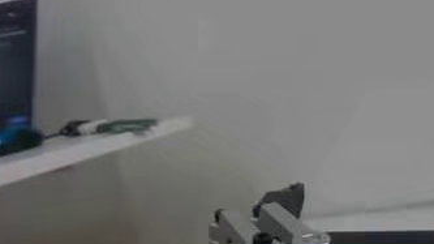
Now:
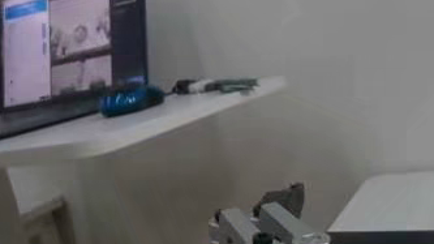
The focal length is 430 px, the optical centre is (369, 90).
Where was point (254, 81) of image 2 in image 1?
[154, 121]
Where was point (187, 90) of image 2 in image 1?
[76, 132]
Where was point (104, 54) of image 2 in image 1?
out of view
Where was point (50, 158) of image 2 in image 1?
out of view
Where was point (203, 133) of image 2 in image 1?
[102, 180]
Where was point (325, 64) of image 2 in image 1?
[239, 104]
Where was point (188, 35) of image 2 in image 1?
[89, 72]
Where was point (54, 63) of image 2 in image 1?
out of view
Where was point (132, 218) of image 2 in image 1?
out of view
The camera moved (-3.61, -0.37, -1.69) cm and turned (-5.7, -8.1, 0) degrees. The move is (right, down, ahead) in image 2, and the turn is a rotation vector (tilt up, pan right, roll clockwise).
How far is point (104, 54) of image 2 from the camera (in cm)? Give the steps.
Same point in image 1: out of view, so can't triangulate
Depth by eye ≈ 72.2 cm
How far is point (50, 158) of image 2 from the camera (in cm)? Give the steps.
Same point in image 1: out of view, so can't triangulate
Depth by eye ≈ 37.1 cm
